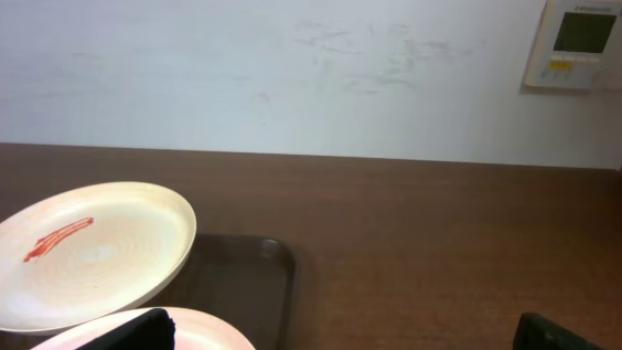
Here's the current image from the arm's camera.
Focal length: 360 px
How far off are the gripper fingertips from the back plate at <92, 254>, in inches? 13.9 in
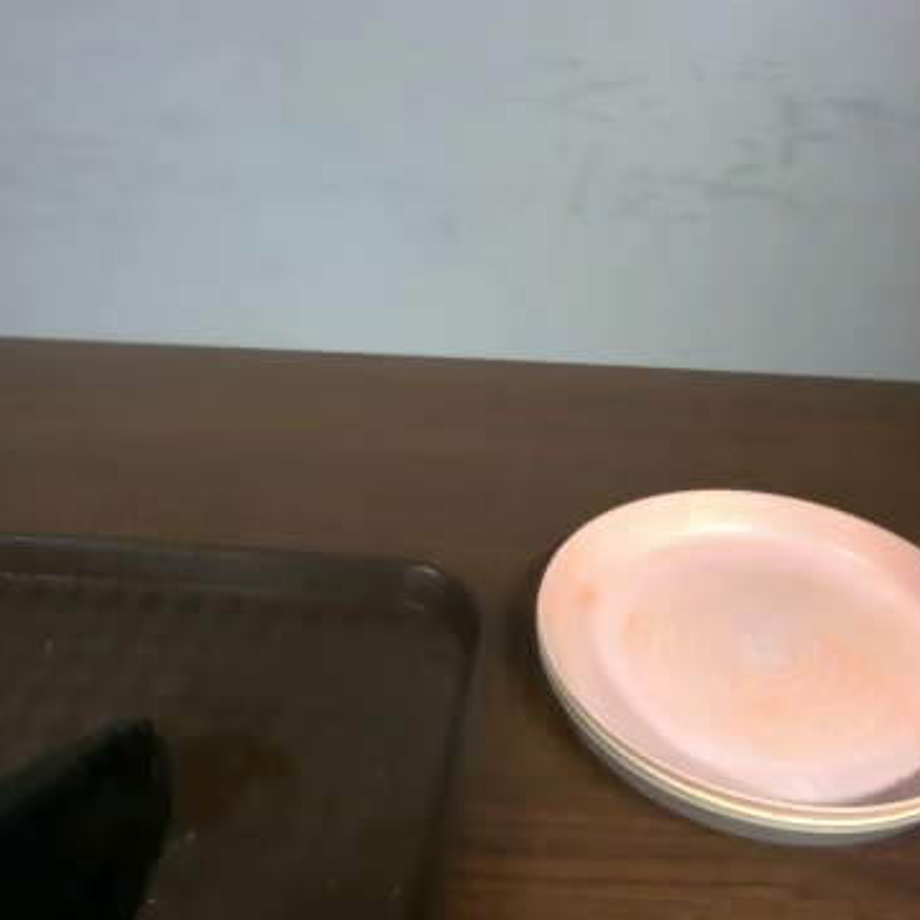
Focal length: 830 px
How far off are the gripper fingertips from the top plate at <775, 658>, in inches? 10.8 in
